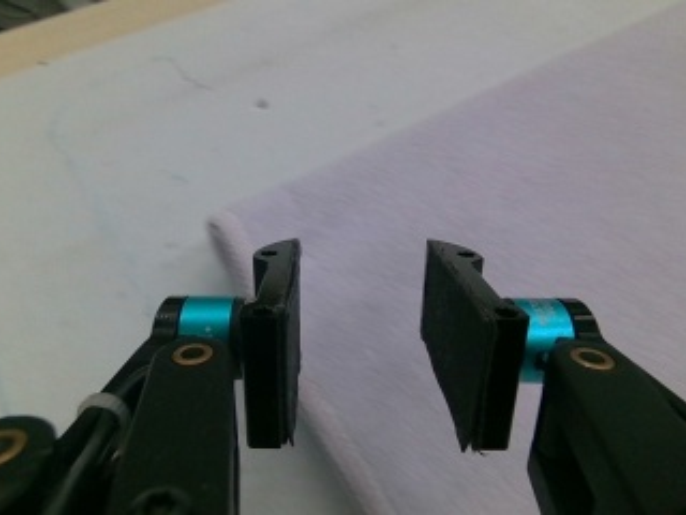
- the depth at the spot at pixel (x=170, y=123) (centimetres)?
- 21.7 centimetres.
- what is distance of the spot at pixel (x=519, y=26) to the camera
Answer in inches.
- 10.8 inches.
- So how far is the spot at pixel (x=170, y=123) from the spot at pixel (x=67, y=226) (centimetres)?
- 6.9 centimetres.
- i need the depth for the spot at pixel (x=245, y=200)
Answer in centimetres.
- 19.3 centimetres.
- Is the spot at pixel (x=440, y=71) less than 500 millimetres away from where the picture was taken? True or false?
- True.
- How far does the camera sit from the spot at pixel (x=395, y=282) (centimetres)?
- 17.6 centimetres.
